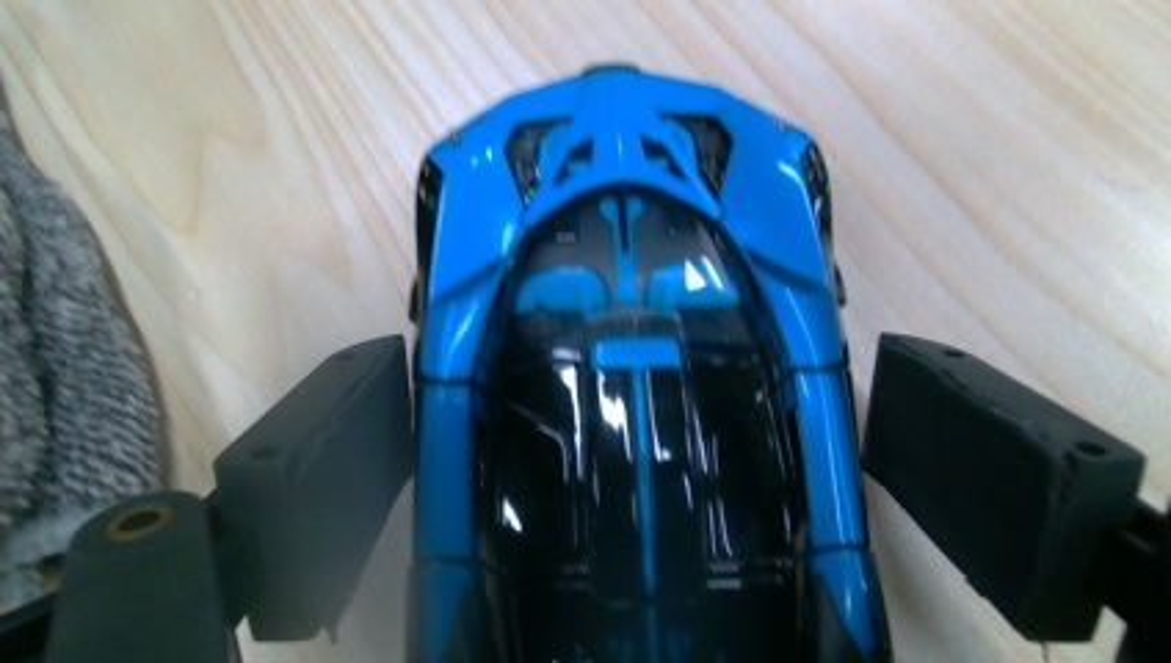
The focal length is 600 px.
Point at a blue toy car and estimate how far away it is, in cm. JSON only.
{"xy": [639, 517], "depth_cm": 6.5}
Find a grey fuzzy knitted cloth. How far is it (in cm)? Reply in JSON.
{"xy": [78, 410], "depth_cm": 11.3}
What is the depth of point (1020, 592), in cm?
6.4
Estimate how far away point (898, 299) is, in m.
0.11
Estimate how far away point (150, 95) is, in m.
0.14
